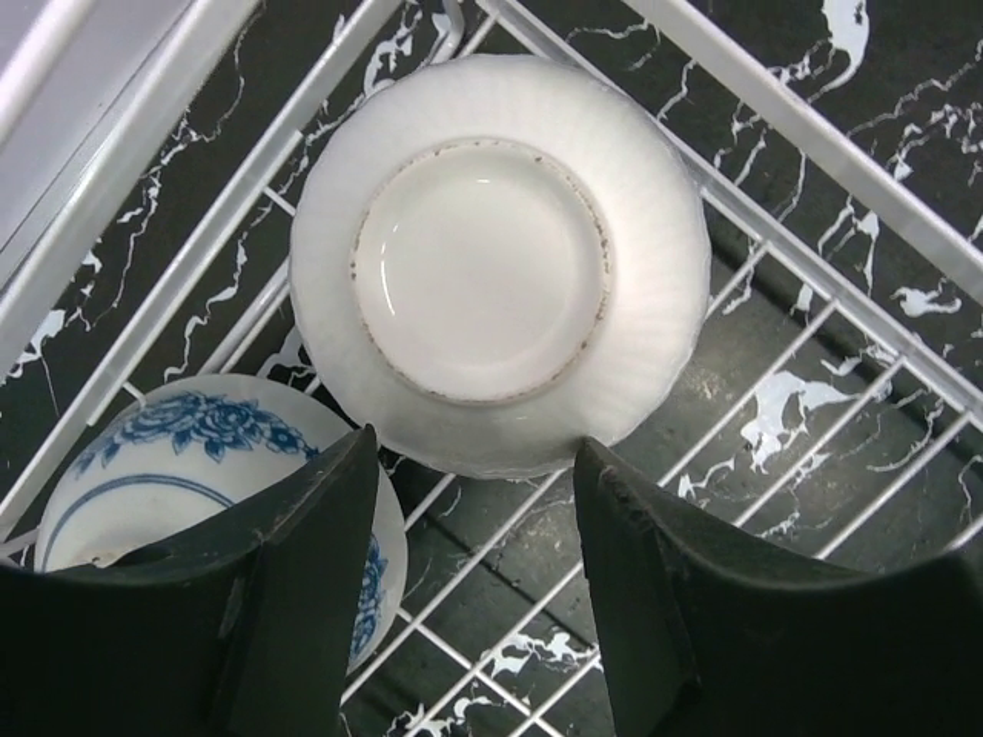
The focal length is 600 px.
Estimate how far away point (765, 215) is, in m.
0.218
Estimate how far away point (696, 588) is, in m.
0.065
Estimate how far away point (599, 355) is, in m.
0.136
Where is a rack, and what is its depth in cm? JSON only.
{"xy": [902, 352], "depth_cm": 22.0}
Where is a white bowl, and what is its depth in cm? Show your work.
Pixel: (499, 244)
Edge pixels: (313, 359), (685, 172)
Size in pixels = sqrt((685 - 313)^2 + (359 - 172)^2) = 416 px
True size ≈ 9.8 cm
Distance from the camera = focal length * true size / size in pixels = 600 * 9.8 / 416 = 14.1 cm
